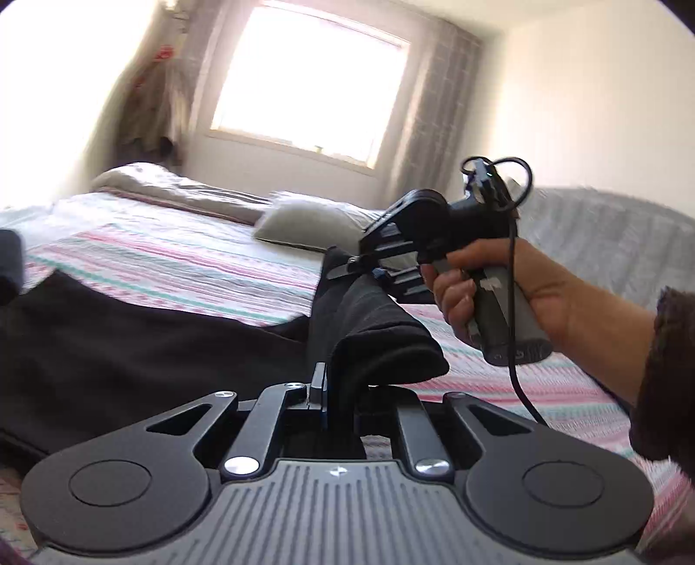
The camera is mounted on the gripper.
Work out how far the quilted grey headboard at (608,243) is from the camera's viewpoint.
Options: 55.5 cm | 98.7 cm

98.7 cm

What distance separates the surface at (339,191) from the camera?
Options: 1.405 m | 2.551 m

2.551 m

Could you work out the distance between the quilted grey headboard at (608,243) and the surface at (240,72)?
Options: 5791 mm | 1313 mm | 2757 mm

2757 mm

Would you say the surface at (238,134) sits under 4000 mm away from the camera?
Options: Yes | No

Yes

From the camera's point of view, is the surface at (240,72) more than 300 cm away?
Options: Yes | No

No

